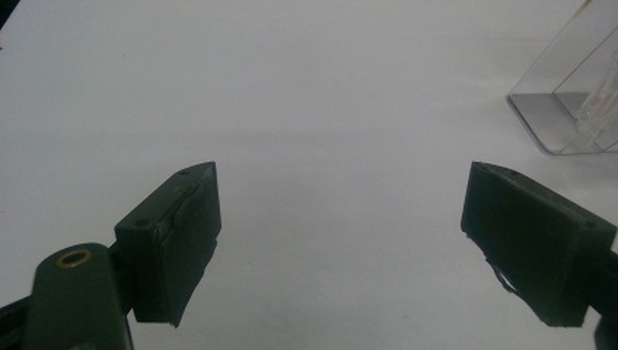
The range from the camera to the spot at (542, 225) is 7.1 centimeters.
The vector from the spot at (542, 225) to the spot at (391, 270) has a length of 8.9 centimeters.
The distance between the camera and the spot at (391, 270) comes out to 15.2 centimeters.
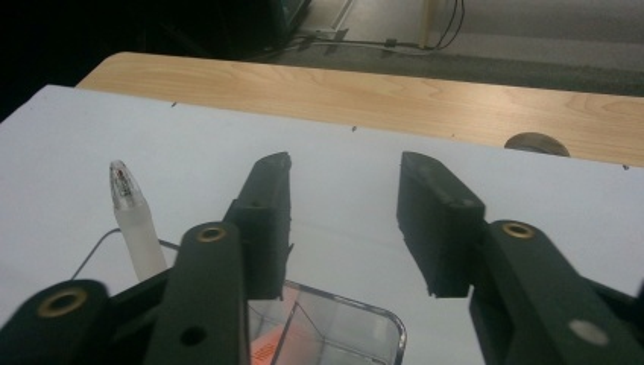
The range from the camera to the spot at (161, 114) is 34.6 centimeters.
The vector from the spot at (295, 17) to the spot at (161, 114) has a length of 143.9 centimeters.
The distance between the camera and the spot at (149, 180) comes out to 29.5 centimeters.
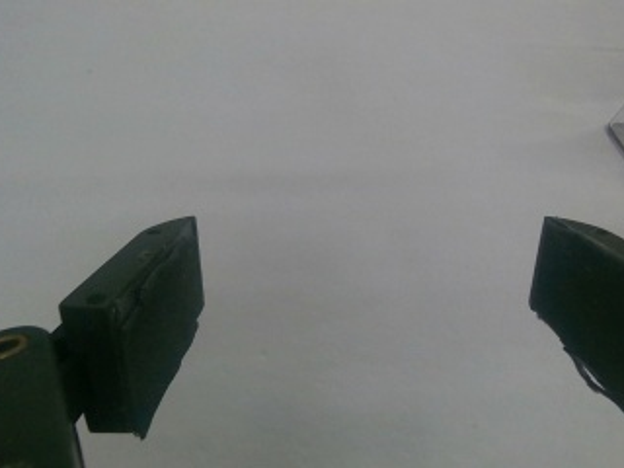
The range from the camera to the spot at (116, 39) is 23.0 centimeters.
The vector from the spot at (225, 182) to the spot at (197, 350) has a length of 7.3 centimeters.
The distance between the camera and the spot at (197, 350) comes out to 14.4 centimeters.
